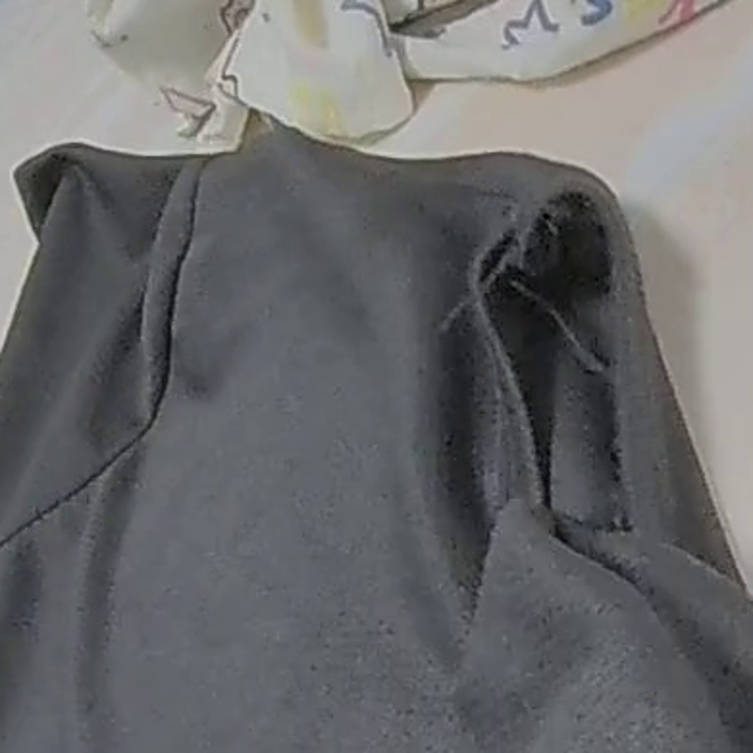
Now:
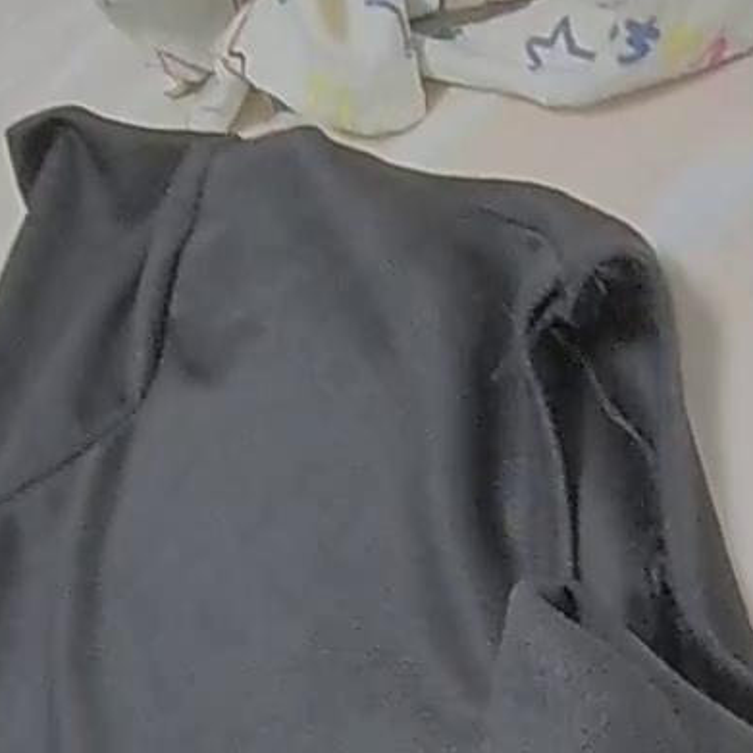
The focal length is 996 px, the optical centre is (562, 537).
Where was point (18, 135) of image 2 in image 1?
[25, 176]
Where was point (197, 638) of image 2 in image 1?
[194, 640]
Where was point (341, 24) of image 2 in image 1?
[320, 31]
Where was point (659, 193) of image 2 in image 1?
[633, 146]
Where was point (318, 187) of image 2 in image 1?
[295, 184]
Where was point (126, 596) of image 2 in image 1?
[131, 607]
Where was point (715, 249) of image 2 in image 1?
[689, 191]
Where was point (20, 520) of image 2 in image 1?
[37, 546]
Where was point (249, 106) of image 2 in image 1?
[248, 128]
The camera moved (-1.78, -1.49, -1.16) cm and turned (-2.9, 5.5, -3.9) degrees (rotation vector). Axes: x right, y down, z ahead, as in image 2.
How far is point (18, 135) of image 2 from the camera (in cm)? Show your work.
Same point in image 1: (25, 176)
Lens distortion: too large to triangulate
Depth by eye: about 24.1 cm
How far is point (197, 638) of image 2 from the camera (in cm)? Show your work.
Same point in image 1: (194, 640)
Lens distortion: too large to triangulate
Depth by eye: about 19.3 cm
